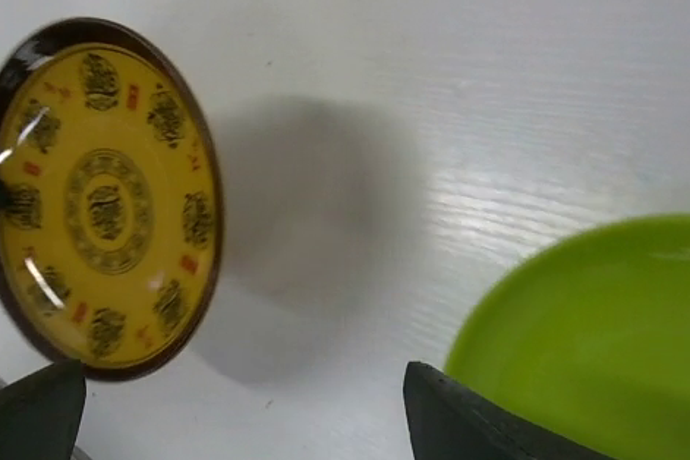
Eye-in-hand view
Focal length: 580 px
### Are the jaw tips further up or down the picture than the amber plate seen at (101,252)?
Down.

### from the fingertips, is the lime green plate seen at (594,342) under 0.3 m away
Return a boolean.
True

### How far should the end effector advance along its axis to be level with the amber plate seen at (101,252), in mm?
104 mm.

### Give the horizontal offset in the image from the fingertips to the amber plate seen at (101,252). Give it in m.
Left: 0.069 m.

